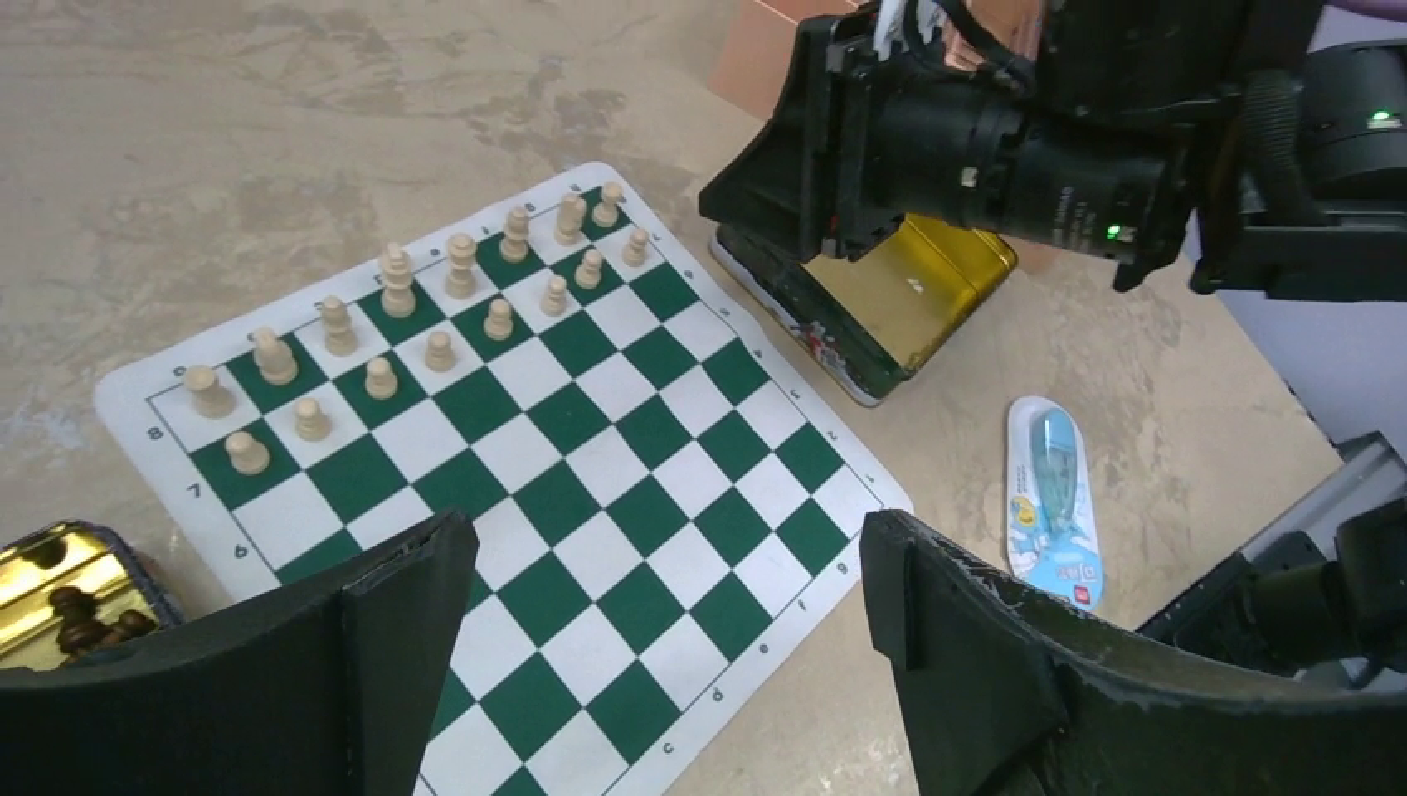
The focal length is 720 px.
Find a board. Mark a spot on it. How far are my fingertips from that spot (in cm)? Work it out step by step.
Where the fingertips would meet: at (676, 525), depth ~ 14.8 cm
Board: at (666, 485), depth ~ 42.3 cm
Forward = object depth - fingertip depth = 42.3 - 14.8 = 27.5 cm
Right of the fingertips ~ -2.1 cm
Down from the fingertips ~ 2.2 cm
Straight-line distance = sqrt(forward**2 + right**2 + down**2) = sqrt(27.5**2 + (-2.1)**2 + 2.2**2) = 27.7 cm
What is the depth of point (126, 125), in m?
0.412
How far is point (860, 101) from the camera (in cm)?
27.1
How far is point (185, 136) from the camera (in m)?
0.421
